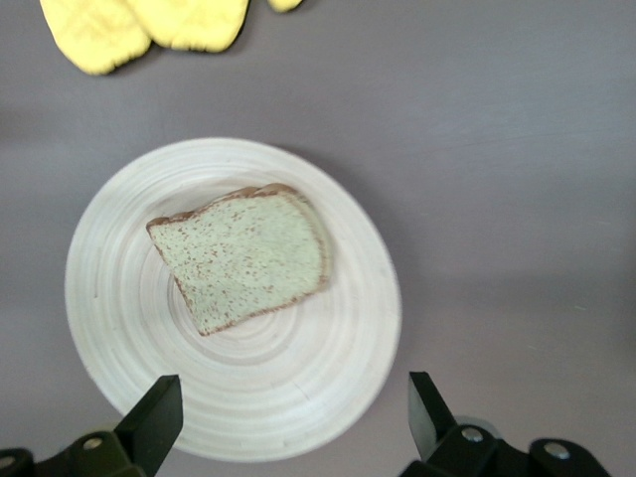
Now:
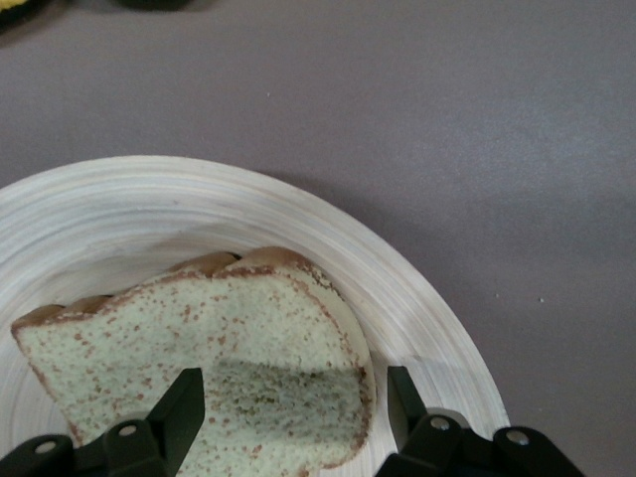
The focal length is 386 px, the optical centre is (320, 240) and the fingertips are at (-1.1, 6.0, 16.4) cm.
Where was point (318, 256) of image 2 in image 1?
[299, 187]
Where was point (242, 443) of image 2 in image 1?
[263, 284]
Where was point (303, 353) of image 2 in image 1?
[293, 234]
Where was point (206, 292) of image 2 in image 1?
[245, 205]
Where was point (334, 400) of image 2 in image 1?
[308, 259]
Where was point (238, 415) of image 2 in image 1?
[261, 269]
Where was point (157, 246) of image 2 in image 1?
[217, 184]
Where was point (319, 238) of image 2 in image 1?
[300, 178]
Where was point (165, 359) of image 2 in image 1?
[224, 240]
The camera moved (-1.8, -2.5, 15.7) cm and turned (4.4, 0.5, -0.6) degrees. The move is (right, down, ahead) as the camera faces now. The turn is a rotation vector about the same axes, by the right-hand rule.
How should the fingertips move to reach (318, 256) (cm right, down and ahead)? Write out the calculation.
Same point in image 1: (299, 187)
Lens distortion: small
Corrected for the turn = (299, 187) rotated by (-4.4, -0.5, 0.6) degrees = (296, 217)
Disparity in y = 217 − 256 = -39 px
Pixels from centre = 217 − 240 = -23 px
Depth = (focal length × move down − pixels from centre × move ahead) ÷ disparity = (386 × (-2.5) − (-23) × 15.7) ÷ (-39) = (-965 − (-361.1)) ÷ (-39) = -603.9 ÷ (-39) = 15.5 cm
Right of the camera = (x − centre x) × depth ÷ focal length = (318 − 320) × 15.5 ÷ 386 = -0.1 cm
Down from the camera = (y − centre y) × depth ÷ focal length = (256 − 240) × 15.5 ÷ 386 = 0.6 cm
Offset = (right, down, depth) − fingertips = (-0.1, 0.6, 15.5) − (-1.1, 6.0, 16.4) = (1.0, -5.4, -0.9) cm
Between the fingers? no
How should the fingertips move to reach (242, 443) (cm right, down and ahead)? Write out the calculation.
Same point in image 1: (263, 284)
Lens distortion: small
Corrected for the turn = (263, 284) rotated by (-4.4, -0.5, 0.6) degrees = (258, 314)
Disparity in y = 314 − 443 = -129 px
Pixels from centre = 314 − 240 = 74 px
Depth = (focal length × move down − pixels from centre × move ahead) ÷ disparity = (386 × (-2.5) − 74 × 15.7) ÷ (-129) = (-965 − 1161.8) ÷ (-129) = -2126.8 ÷ (-129) = 16.5 cm
Right of the camera = (x − centre x) × depth ÷ focal length = (242 − 320) × 16.5 ÷ 386 = -3.3 cm
Down from the camera = (y − centre y) × depth ÷ focal length = (443 − 240) × 16.5 ÷ 386 = 8.7 cm
Offset = (right, down, depth) − fingertips = (-3.3, 8.7, 16.5) − (-1.1, 6.0, 16.4) = (-2.2, 2.7, 0.1) cm
Between the fingers? no
